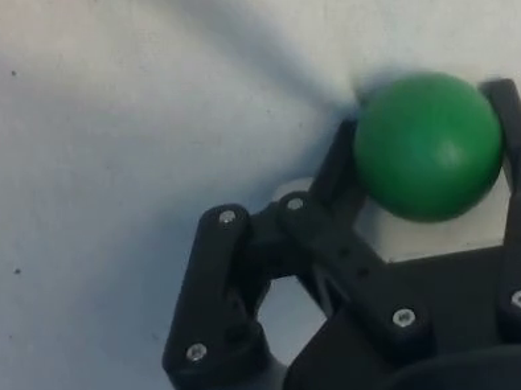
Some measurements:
the green ball at pixel (427, 147)_width - 4.0 cm
the green ball at pixel (427, 147) distance from viewpoint - 20.9 cm
